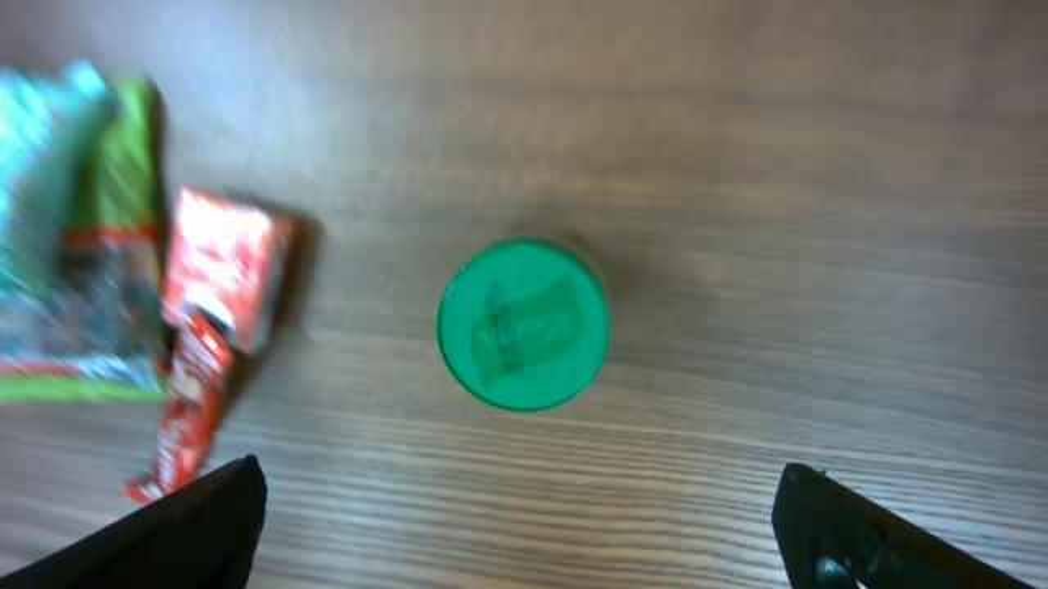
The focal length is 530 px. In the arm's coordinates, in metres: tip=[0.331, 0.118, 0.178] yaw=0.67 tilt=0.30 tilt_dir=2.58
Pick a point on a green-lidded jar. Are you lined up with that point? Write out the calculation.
Green-lidded jar: at (526, 305)
Going straight down, the gripper lands at: (547, 348)
Gap right in the picture ≈ -0.008 m
Gap up in the picture ≈ 0.015 m
Picture right, in the arm's axes = (cos(yaw), sin(yaw)) = (cos(0.67), sin(0.67)) = (0.784, 0.621)
Picture up, in the arm's axes = (-sin(yaw), cos(yaw)) = (-0.621, 0.784)
Move = gap right * picture right + gap up * picture up = -0.008 * (0.784, 0.621) + 0.015 * (-0.621, 0.784) = (-0.016, 0.007) m
Goal = tip + move = (0.331, 0.118) + (-0.016, 0.007) = (0.315, 0.125) m
Distance to move = sqrt((-0.016)^2 + 0.007^2) = 0.017 m
Lined up (within 0.02 m)? 0.017 < 0.02, so yes
